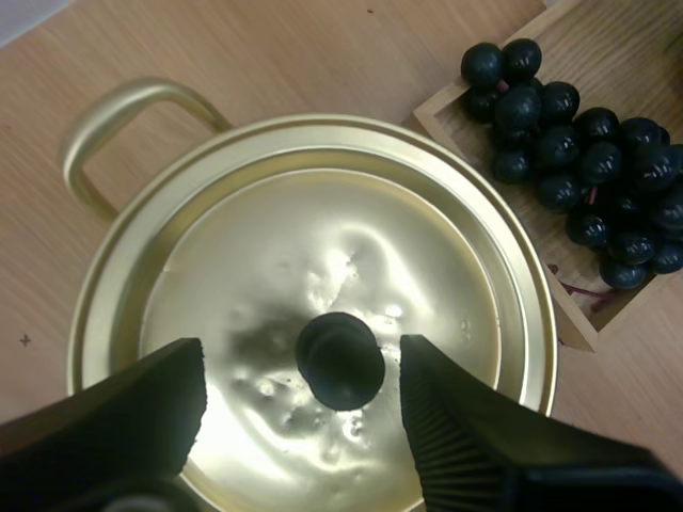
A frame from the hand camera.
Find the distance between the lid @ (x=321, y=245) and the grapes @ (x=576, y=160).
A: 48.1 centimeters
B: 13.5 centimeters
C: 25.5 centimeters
B
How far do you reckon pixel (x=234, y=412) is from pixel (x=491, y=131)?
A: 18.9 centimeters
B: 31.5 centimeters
A
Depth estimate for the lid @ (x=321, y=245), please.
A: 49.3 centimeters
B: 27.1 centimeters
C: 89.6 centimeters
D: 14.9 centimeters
D
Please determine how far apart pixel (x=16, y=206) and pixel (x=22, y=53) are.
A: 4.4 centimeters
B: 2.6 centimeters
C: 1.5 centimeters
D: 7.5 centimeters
D
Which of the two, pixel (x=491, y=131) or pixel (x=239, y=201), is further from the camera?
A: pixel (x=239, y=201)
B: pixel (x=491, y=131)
B
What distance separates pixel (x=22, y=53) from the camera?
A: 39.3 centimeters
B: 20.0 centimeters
B
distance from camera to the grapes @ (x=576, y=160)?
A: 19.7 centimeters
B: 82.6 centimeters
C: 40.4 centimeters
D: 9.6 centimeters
A
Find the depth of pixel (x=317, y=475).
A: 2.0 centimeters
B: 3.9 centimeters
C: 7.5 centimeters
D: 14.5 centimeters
D
